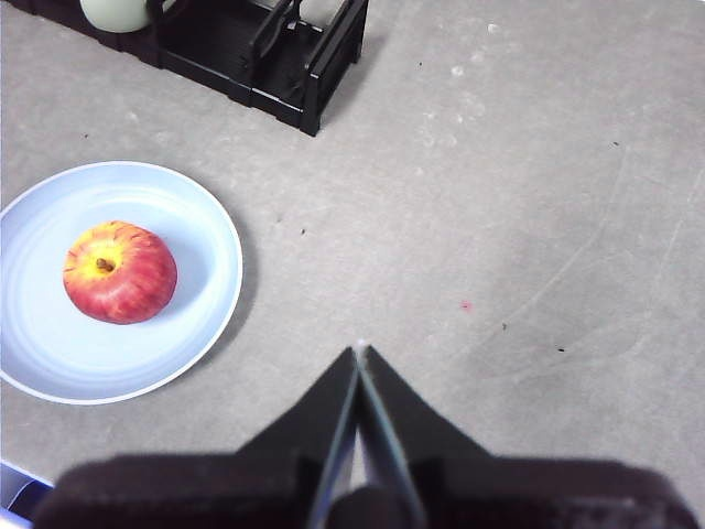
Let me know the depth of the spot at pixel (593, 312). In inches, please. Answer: 17.8 inches, roughly.
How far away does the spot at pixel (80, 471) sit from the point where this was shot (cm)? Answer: I'd estimate 5.5 centimeters.
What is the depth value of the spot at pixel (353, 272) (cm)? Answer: The camera is 43.8 centimeters from the spot at pixel (353, 272).
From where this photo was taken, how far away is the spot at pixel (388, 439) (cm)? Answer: That's 8.7 centimeters.
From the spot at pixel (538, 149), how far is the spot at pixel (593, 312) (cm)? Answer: Around 17.7 centimeters, point to point.
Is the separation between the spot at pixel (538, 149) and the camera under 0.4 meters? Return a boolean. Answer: false
